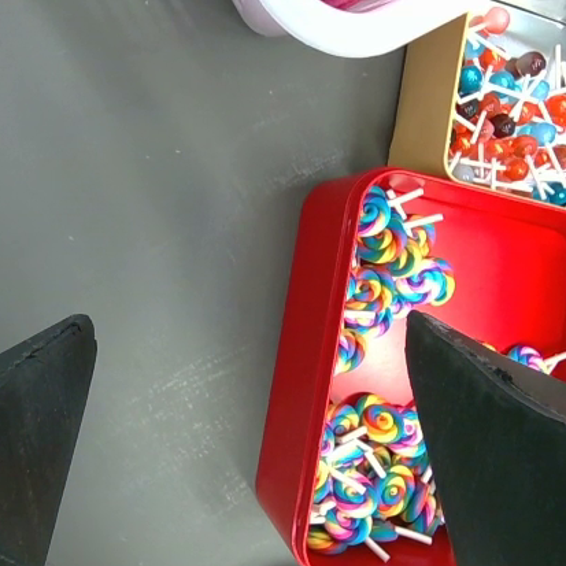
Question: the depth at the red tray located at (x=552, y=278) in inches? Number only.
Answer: 12.8

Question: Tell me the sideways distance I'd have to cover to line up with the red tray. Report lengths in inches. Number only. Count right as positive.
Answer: 7.3

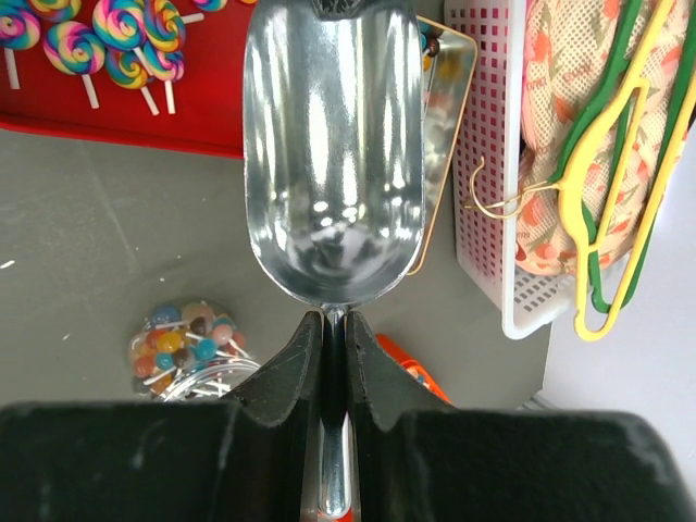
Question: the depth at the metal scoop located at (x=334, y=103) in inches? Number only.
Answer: 4.2

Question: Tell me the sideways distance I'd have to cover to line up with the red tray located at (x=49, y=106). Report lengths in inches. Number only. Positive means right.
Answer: -6.2

